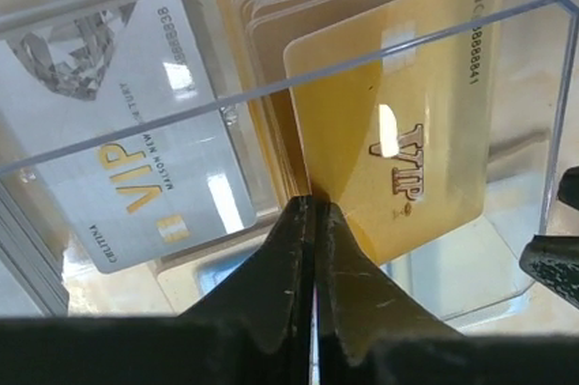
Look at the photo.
If this photo were mirrored left-to-right, would the yellow credit card seen at (394, 117) then appear to the right of the white card seen at (149, 192)? Answer in JSON. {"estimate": "no"}
Facing the camera, which way do I nudge the white card seen at (149, 192) so it gets nearer the yellow credit card seen at (394, 117), my left or right? Answer in JSON. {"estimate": "left"}
